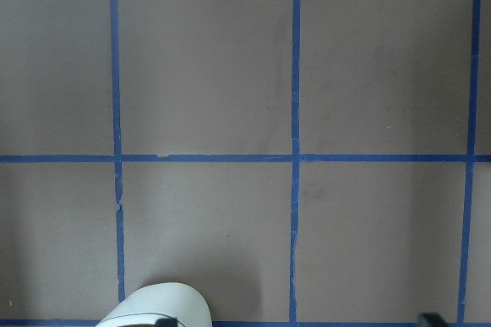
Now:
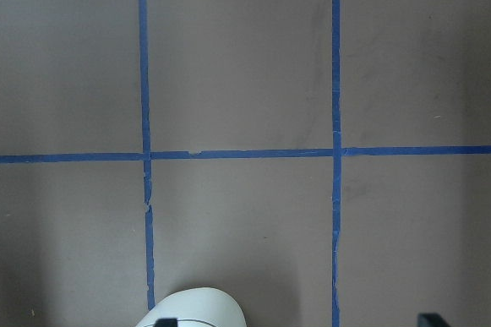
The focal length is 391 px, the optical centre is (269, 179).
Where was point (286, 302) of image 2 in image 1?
[248, 295]
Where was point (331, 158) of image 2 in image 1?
[290, 163]
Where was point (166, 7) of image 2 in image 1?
[137, 18]
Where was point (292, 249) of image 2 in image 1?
[254, 247]
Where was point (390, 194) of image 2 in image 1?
[345, 198]
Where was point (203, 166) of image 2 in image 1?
[170, 168]
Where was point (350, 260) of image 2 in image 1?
[307, 258]
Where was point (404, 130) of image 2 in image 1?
[358, 139]
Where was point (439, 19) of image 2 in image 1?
[392, 35]
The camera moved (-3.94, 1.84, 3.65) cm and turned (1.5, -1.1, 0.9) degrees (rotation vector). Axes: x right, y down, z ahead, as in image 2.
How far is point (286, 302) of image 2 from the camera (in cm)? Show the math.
Same point in image 1: (248, 295)
Lens distortion: small
Without the rotation = (248, 295) rotated by (-1.5, 1.1, -0.9) degrees = (257, 306)
Disparity in x = 257 - 286 = -29 px
Pixels from centre = 257 - 269 = -12 px
Depth = (focal length · move right - pixels from centre · move ahead) / disparity = (391 · (-3.94) - (-12) · 3.65) / (-29) = (-1540.54 - (-43.8)) / (-29) = -1496.74 / (-29) = 51.6 cm
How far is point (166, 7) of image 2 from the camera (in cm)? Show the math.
Same point in image 1: (137, 18)
Lens distortion: small
Without the rotation = (137, 18) rotated by (-1.5, 1.1, -0.9) degrees = (144, 33)
Disparity in y = 33 - 7 = 26 px
Pixels from centre = 33 - 179 = -146 px
Depth = (focal length · move down - pixels from centre · move ahead) / disparity = (391 · 1.84 - (-146) · 3.65) / 26 = (719.44 - (-532.9)) / 26 = 1252.34 / 26 = 48.2 cm
